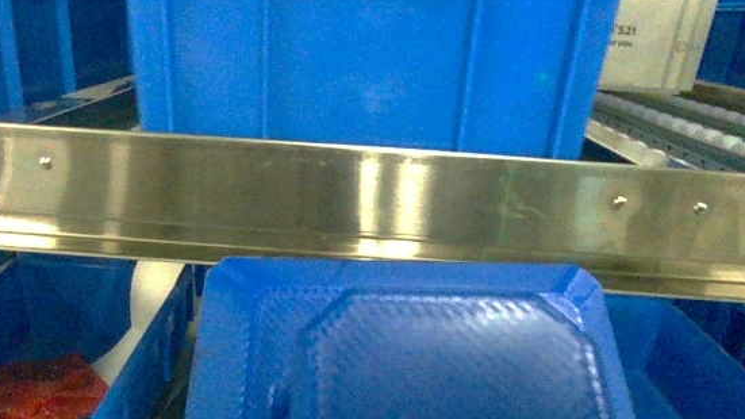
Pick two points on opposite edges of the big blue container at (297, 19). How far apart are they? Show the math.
Physical size ≈ 30.6 cm
Endpoints: (128, 10), (607, 37)
Size in the image = √((607 - 128)² + (37 - 10)²) = 480 px
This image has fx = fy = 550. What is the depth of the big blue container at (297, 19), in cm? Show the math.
Depth = focal length × physical size / size in the image = 550 × 30.6 / 480 = 35.1 cm
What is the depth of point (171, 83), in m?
0.362
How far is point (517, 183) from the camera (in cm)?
37.1
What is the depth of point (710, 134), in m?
0.667
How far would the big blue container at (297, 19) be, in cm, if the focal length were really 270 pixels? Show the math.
Depth = focal length × physical size / size in the image = 270 × 30.6 / 480 = 17.2 cm
